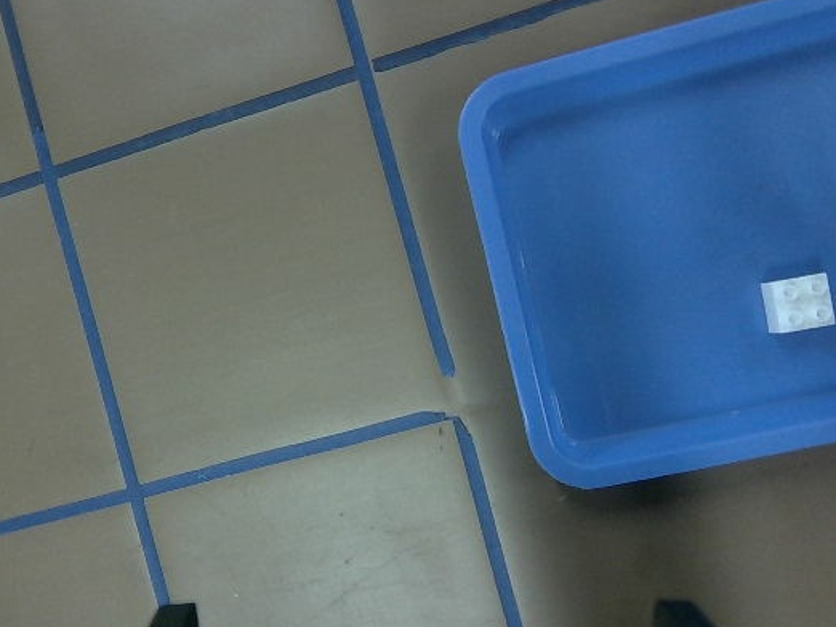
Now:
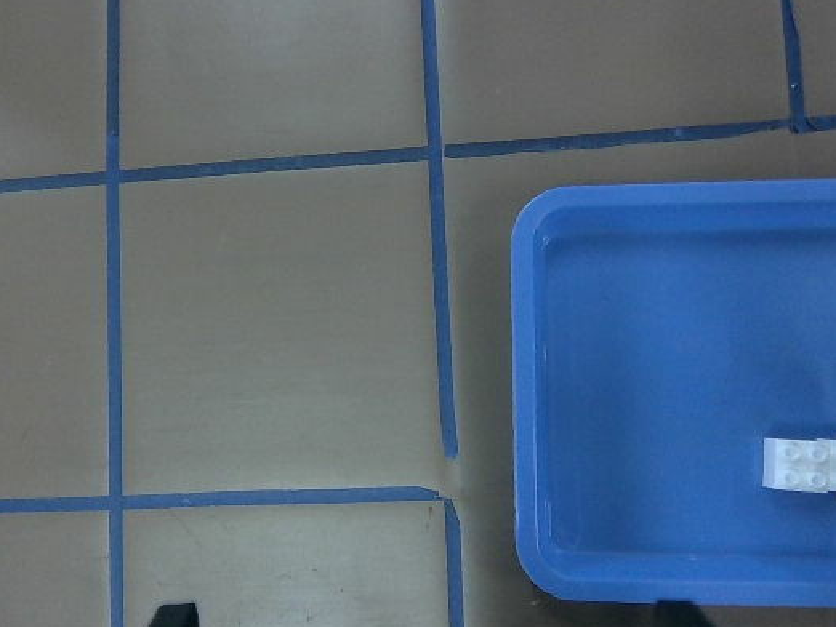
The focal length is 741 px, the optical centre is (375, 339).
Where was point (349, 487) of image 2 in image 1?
[356, 427]
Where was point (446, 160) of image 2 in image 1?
[376, 76]
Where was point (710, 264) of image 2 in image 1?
[669, 118]
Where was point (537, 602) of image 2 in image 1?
[564, 496]
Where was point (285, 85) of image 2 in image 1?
[196, 37]
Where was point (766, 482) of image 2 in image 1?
[771, 328]
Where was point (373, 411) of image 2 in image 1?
[362, 348]
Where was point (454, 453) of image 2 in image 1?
[451, 370]
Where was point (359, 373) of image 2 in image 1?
[339, 313]
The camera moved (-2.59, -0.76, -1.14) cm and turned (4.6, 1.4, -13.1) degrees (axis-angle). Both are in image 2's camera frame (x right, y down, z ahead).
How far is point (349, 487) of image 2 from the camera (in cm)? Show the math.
Same point in image 1: (356, 427)
Lens distortion: small
Without the rotation = (356, 427) rotated by (-4.6, -1.4, 13.1) degrees = (311, 479)
Parallax in x = 311 − 349 = -38 px
Pixels from centre = 311 − 375 = -64 px
Depth = (focal length × move right − pixels from centre × move ahead) ÷ parallax = (741 × (-2.59) − (-64) × (-1.14)) ÷ (-38) = (-1919.19 − 72.96) ÷ (-38) = -1992.15 ÷ (-38) = 52.4 cm
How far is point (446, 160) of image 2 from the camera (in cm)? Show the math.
Same point in image 1: (376, 76)
Lens distortion: small
Without the rotation = (376, 76) rotated by (-4.6, -1.4, 13.1) degrees = (410, 146)
Parallax in x = 410 − 446 = -36 px
Pixels from centre = 410 − 375 = 35 px
Depth = (focal length × move right − pixels from centre × move ahead) ÷ parallax = (741 × (-2.59) − 35 × (-1.14)) ÷ (-36) = (-1919.19 − (-39.9)) ÷ (-36) = -1879.29 ÷ (-36) = 52.2 cm
